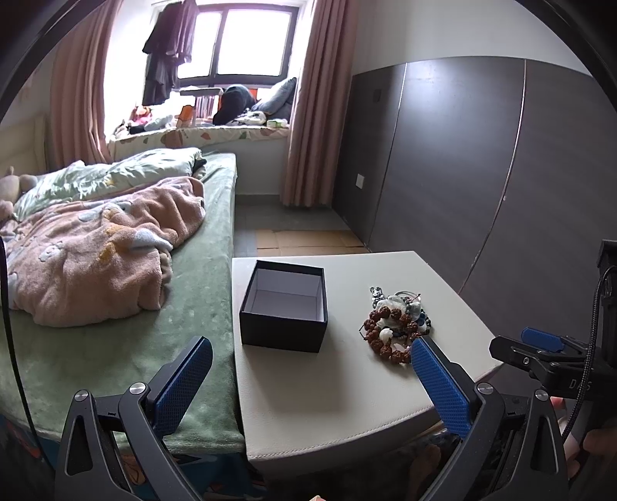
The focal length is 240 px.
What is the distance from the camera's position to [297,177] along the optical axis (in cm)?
166.7

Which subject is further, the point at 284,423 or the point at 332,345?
the point at 332,345

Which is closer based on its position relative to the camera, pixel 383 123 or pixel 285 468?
pixel 285 468

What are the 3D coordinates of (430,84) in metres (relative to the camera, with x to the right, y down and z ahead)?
(0.552, -0.843, 0.736)

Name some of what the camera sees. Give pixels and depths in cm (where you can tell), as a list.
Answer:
- bed [135, 308]: 27.8 cm
- pink blanket [96, 254]
- white table [339, 393]: 24.8 cm
- dark wardrobe [482, 174]: 62.5 cm

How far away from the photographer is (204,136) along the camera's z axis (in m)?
1.421

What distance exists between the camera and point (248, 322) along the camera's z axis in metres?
0.265

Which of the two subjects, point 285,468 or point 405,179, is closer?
point 285,468

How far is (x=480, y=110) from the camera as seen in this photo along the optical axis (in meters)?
0.549

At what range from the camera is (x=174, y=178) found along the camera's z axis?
0.654m

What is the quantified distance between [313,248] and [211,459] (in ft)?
4.202

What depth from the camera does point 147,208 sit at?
16.69 inches

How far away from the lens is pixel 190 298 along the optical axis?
0.339 m

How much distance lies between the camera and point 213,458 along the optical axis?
168 mm

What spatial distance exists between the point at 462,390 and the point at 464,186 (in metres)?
0.909

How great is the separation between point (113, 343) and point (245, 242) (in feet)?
3.851

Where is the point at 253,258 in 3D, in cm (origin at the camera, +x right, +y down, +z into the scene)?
(-11.1, -1.8, 45.5)

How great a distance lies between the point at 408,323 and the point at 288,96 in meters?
2.003
